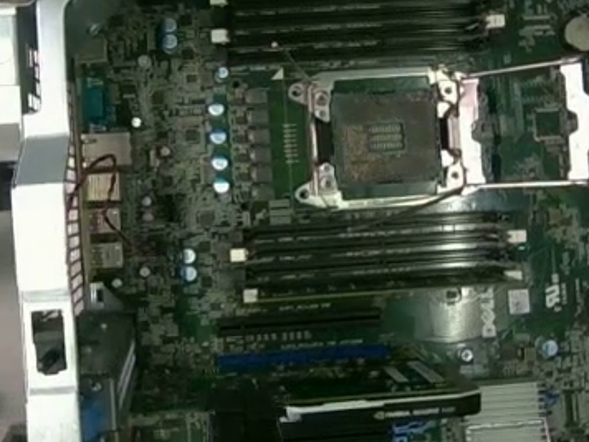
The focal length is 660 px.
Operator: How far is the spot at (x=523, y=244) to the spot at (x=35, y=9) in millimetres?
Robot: Approximately 287 millimetres
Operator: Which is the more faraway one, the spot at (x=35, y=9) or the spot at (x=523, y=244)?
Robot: The spot at (x=523, y=244)
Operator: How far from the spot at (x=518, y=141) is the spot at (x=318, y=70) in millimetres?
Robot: Approximately 119 millimetres
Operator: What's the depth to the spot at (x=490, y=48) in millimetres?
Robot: Approximately 375 millimetres
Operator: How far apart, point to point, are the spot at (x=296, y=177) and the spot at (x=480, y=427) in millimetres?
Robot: Approximately 167 millimetres
